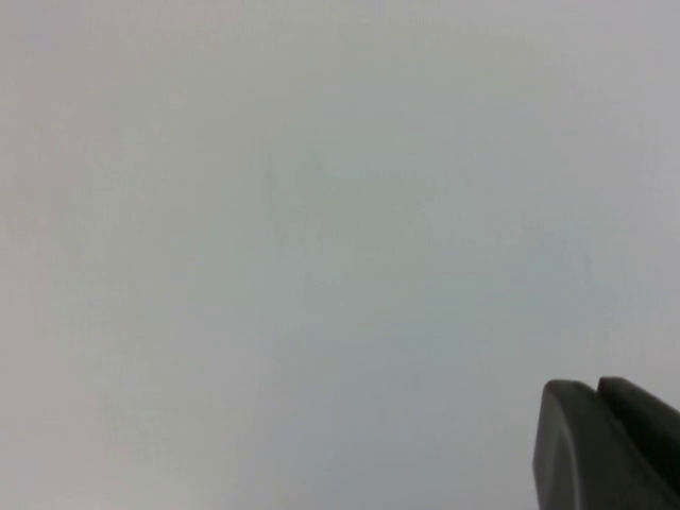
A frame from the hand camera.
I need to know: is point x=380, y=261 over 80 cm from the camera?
no

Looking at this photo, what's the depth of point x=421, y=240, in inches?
approximately 19.9 in

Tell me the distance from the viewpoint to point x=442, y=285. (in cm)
approximately 51.1 cm

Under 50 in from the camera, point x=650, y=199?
yes

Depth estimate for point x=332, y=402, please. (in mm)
approximately 532 mm

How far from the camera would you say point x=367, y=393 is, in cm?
approximately 53.0 cm

